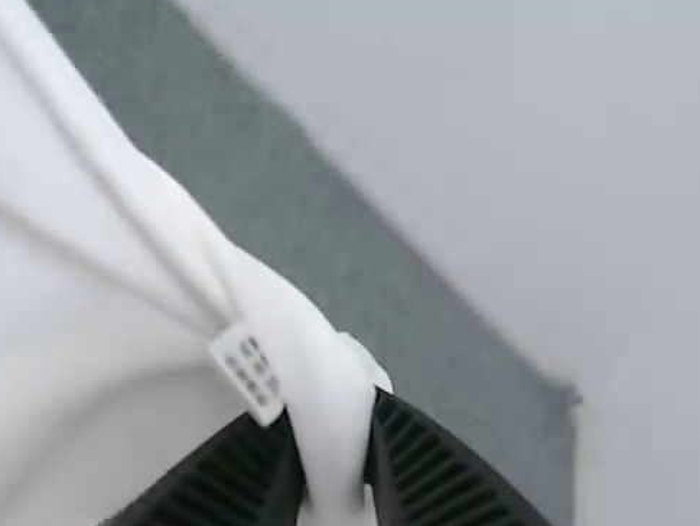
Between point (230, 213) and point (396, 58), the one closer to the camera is point (230, 213).
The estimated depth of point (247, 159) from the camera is 42cm.
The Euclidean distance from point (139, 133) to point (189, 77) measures 7cm.
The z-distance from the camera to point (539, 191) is 49cm.
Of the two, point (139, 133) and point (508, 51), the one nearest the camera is point (139, 133).
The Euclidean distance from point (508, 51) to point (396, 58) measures 7cm.
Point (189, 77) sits 41cm from the camera.
